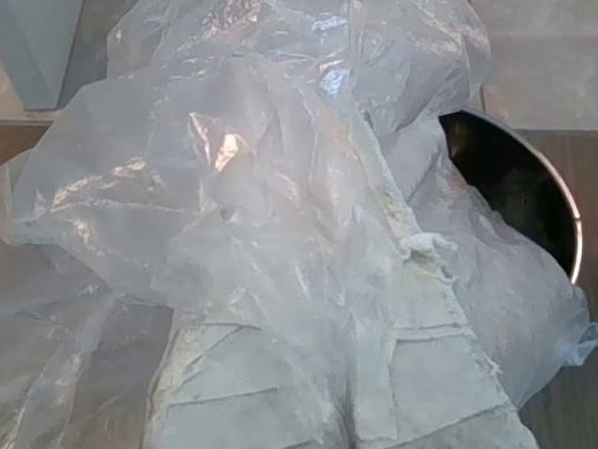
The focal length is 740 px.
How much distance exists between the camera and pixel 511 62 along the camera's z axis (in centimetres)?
92.9

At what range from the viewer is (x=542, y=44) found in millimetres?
944

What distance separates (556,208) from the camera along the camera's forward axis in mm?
517

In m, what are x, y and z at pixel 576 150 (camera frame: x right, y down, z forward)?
(0.311, -0.085, 0.868)

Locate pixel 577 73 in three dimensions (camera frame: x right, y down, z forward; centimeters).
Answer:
(33.5, -18.4, 92.2)

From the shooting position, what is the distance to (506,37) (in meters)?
0.949

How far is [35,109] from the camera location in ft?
2.900

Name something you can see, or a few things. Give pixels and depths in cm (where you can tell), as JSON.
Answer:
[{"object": "steel pail", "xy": [521, 182], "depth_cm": 53.8}, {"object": "trash bag", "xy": [235, 211]}]

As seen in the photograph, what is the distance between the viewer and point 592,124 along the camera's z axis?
0.886 meters

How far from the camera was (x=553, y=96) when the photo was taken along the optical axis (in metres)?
0.905

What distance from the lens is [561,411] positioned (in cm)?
74.3
